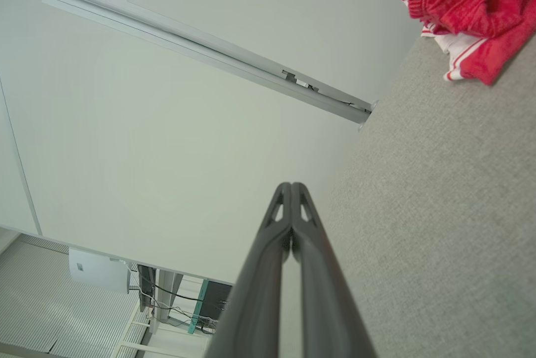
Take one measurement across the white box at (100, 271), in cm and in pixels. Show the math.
Real size ≈ 27.1 cm
Edge pixels: (69, 263), (129, 279)
Apparent size = √((129 - 69)² + (279 - 263)²) = 62 px
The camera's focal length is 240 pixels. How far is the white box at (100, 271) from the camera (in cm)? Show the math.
Depth = focal length × real size / apparent size = 240 × 27.1 / 62 = 104.9 cm
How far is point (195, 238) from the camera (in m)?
1.013
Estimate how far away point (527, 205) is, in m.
0.133
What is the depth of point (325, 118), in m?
0.694
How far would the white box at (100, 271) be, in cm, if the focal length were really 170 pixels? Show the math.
Depth = focal length × real size / apparent size = 170 × 27.1 / 62 = 74.3 cm
